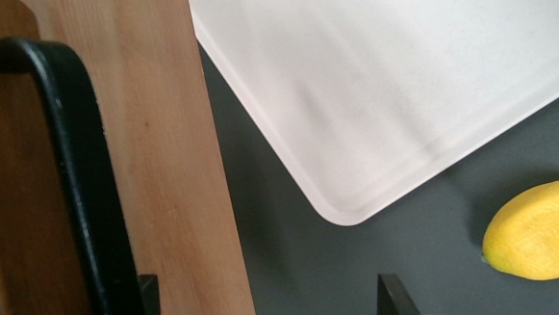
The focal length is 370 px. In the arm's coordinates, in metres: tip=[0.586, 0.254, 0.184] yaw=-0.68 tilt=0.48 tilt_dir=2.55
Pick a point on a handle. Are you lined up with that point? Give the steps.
Handle: pixel (87, 210)
Spot straight below the gripper: (380, 177)
Error right in the image ≈ -0.017 m
Error up in the image ≈ 0.047 m, ignoring height (the point only appears below the landing spot because of the viewpoint)
Image right, in the arm's axes = (cos(yaw), sin(yaw)) = (cos(-0.68), sin(-0.68)) = (0.778, -0.629)
Image up, in the arm's axes = (-sin(yaw), cos(yaw)) = (0.629, 0.778)
Move = error right · image right + error up · image up = -0.017 · (0.778, -0.629) + 0.047 · (0.629, 0.778) = (0.016, 0.047) m
Target = tip + move = (0.586, 0.254) + (0.016, 0.047) = (0.602, 0.301) m
Distance to move = √(0.016² + 0.047²) = 0.050 m
Lined up (within 0.02 m)? 0.050 ≥ 0.02, so no
